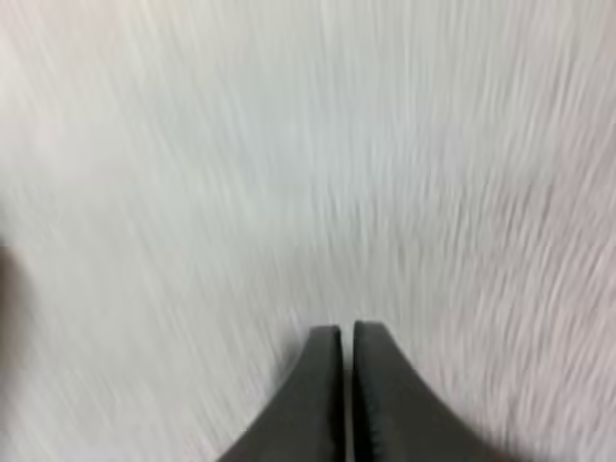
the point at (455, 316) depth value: 5.6 in
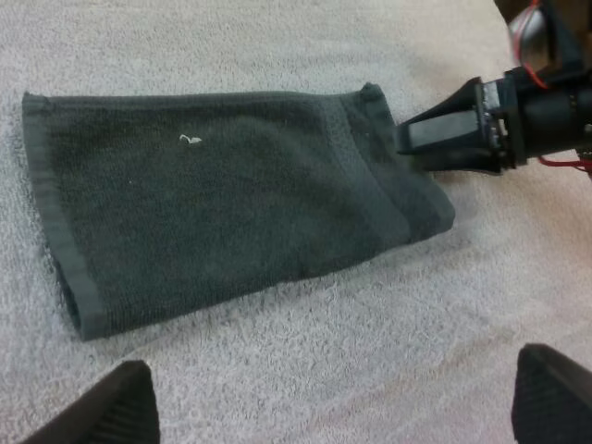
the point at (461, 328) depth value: 15.8 in
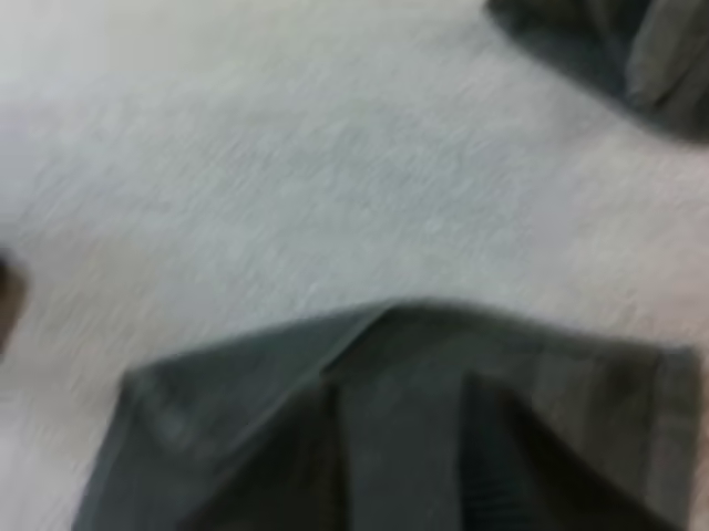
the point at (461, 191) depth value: 13.1 in
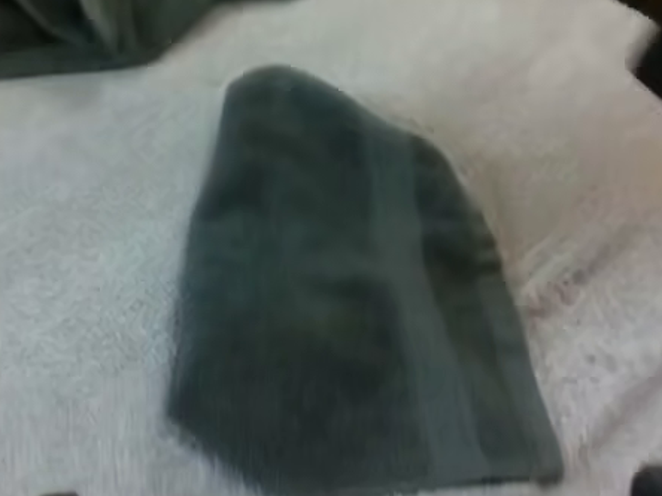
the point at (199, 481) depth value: 15.4 in
